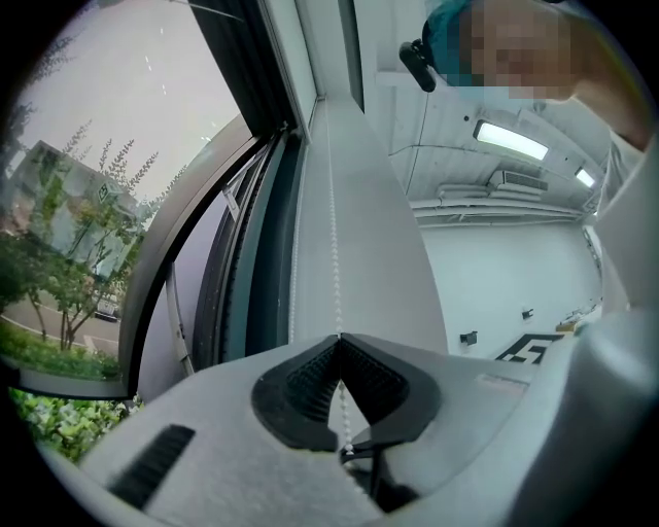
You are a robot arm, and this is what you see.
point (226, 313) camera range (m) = 0.16
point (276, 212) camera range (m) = 0.27
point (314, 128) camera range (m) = 0.48
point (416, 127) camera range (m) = 0.99
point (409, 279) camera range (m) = 0.22
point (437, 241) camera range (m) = 1.71
